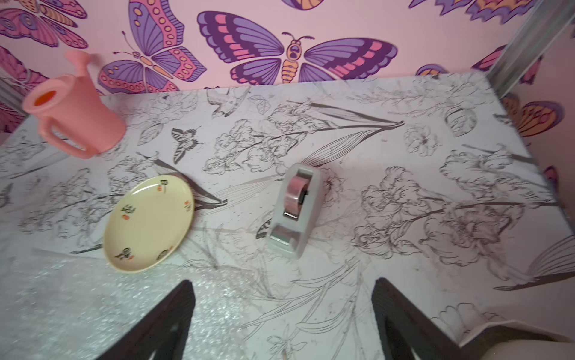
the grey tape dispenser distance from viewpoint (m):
0.268
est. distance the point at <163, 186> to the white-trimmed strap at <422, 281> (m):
white-trimmed strap not visible
